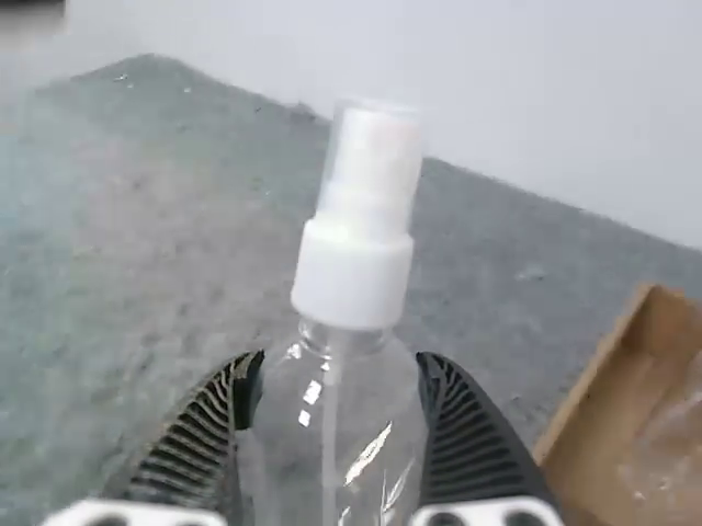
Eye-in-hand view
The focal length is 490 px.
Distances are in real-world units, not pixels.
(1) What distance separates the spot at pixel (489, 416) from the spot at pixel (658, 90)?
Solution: 0.438 m.
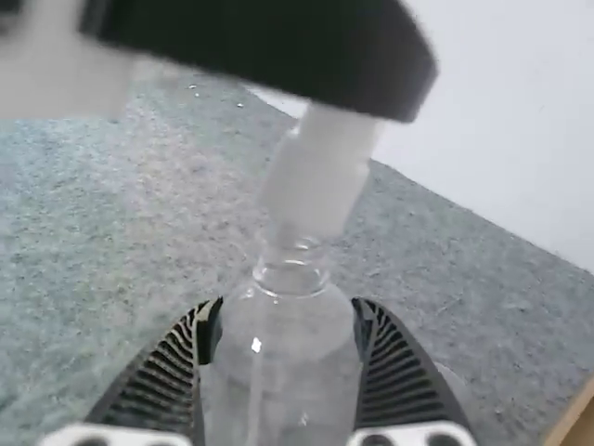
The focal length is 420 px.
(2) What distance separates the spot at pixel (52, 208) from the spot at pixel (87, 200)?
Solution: 0.027 m.
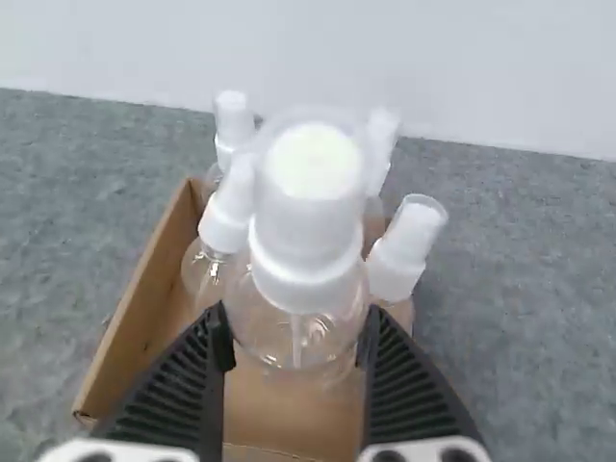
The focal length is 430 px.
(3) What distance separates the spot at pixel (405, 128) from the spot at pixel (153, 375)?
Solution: 0.395 m.
